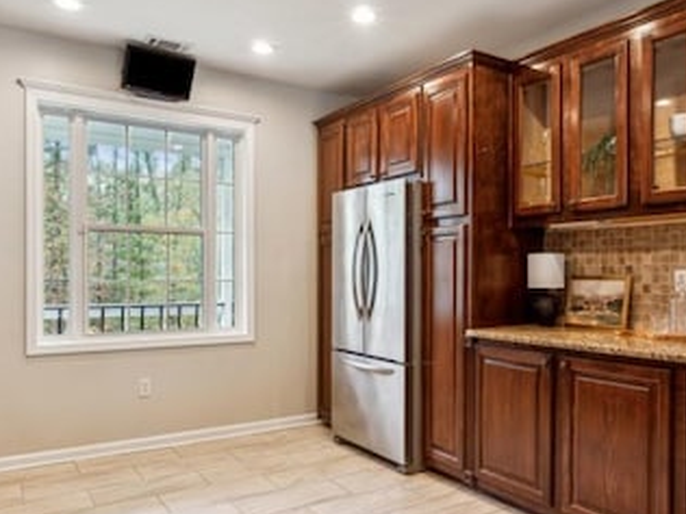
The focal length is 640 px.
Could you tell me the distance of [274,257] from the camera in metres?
5.05

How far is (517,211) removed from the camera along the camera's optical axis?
3.63 m

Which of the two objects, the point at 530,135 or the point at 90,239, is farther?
the point at 90,239

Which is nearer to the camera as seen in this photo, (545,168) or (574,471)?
(574,471)

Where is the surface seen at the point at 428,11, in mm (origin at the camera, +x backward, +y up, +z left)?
(-3788, 1400, -513)

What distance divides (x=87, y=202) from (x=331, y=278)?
175cm

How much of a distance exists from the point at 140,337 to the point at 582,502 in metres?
3.12

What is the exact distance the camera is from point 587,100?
3.27m

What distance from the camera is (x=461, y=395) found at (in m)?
3.59

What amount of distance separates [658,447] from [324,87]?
3814 millimetres

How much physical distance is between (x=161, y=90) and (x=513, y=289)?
105 inches

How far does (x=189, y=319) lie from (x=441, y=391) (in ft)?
6.86

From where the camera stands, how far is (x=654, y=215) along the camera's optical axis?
2914 mm

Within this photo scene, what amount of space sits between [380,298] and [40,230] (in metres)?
2.19

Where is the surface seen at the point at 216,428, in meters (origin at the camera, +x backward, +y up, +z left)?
(-4.73, -1.27, 0.91)

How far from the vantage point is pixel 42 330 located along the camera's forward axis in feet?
14.1

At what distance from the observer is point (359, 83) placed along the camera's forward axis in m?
5.18

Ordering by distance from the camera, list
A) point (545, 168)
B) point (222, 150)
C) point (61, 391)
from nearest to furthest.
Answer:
point (545, 168)
point (61, 391)
point (222, 150)

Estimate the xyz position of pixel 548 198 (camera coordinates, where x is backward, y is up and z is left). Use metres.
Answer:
(-3.43, 0.31, -1.13)

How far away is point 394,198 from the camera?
4013mm

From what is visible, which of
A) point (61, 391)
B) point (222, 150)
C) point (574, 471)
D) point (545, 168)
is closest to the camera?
point (574, 471)

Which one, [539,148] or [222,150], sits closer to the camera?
[539,148]

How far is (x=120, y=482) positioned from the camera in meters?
3.80
